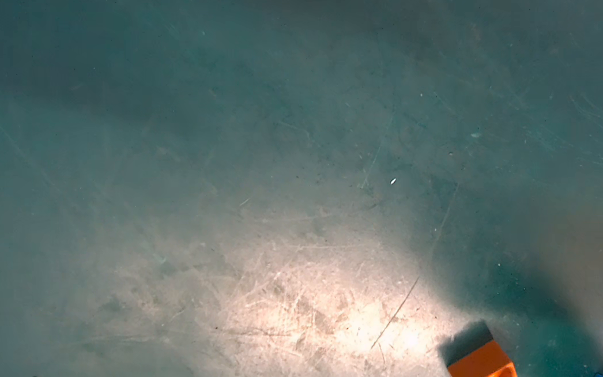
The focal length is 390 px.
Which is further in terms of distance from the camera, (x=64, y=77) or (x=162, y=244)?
(x=162, y=244)

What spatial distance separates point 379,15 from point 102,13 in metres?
0.101

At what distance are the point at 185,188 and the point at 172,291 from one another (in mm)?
45

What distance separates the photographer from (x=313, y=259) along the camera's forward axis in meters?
0.186

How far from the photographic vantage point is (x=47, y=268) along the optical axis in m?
0.179

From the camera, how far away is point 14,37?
0.152 metres

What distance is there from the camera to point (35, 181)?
0.168 metres

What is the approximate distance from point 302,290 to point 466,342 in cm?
10.0

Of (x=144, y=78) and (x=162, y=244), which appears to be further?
(x=162, y=244)

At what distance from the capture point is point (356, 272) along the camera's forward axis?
190mm

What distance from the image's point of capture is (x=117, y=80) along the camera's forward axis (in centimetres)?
15.8

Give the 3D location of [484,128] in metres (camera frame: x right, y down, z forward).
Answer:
(0.088, -0.026, 0.171)

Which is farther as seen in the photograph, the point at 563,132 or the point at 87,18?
the point at 563,132

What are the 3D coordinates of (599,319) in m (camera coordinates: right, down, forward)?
(0.186, 0.077, 0.213)

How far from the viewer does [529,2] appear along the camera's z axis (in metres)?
0.154

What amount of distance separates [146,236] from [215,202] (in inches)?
1.20

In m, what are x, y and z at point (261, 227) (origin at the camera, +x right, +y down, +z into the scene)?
(-0.016, 0.016, 0.179)

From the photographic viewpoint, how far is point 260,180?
0.566 feet

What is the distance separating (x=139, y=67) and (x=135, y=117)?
0.018 metres

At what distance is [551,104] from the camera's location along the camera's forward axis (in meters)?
0.169

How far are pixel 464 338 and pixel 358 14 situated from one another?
0.170 metres
